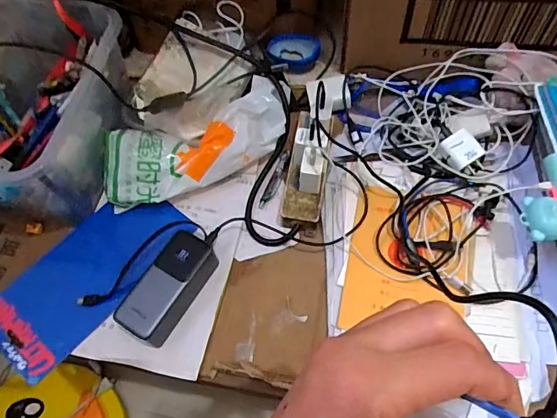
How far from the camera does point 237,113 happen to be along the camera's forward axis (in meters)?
0.582

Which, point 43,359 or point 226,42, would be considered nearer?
point 43,359

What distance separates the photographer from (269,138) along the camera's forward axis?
1.980 ft

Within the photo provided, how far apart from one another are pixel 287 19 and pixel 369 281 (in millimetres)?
447

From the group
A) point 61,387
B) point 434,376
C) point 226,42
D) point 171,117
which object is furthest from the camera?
point 61,387

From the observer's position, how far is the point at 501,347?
46.6 centimetres

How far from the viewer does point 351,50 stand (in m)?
0.658

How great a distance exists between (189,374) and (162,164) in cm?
26.6

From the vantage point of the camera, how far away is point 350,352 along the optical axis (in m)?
0.171

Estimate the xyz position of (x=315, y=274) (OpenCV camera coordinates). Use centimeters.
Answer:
(4.5, 7.9, 53.0)

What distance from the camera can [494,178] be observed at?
22.55 inches

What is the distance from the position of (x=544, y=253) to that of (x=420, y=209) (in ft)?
0.513

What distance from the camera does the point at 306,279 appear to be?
529 millimetres

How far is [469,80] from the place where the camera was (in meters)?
0.631

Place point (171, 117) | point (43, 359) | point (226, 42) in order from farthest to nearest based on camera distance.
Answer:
point (226, 42) > point (171, 117) > point (43, 359)

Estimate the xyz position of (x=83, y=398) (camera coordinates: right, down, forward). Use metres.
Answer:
(-0.367, 0.356, 0.820)

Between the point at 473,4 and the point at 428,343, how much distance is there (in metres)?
0.545

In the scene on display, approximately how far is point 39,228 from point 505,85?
2.160 ft

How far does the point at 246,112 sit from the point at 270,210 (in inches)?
5.33

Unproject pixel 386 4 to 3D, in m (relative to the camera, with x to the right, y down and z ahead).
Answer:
(0.147, -0.278, 0.592)

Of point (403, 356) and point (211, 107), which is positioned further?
point (211, 107)

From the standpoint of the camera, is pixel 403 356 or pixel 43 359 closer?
pixel 403 356

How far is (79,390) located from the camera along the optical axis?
82.1 centimetres
